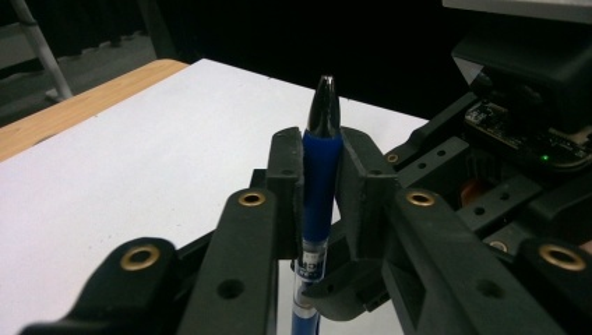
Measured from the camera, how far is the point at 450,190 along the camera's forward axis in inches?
5.51

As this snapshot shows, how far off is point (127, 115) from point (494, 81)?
1.227ft

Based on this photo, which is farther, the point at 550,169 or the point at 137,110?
the point at 137,110

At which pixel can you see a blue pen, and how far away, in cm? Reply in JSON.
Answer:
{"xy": [320, 189], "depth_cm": 9.6}

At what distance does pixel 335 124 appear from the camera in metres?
0.09

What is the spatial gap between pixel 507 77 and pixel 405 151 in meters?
0.05

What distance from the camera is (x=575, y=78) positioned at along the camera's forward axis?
0.313ft

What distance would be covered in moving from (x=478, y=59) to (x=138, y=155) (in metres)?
0.30

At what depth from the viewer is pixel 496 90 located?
0.414 ft

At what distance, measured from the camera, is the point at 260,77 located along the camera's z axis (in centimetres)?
44.8

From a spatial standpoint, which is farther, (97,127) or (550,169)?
(97,127)

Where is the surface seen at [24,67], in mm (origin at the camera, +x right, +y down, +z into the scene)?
(-1518, -562, 1684)

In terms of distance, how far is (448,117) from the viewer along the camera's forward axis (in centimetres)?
14.3

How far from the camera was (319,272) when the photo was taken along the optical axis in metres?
0.11

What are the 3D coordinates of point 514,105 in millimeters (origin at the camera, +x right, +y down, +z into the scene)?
(87, -25, 119)

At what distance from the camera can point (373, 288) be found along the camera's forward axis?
116 mm

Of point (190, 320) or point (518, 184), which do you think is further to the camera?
point (518, 184)

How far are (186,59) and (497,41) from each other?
1418mm
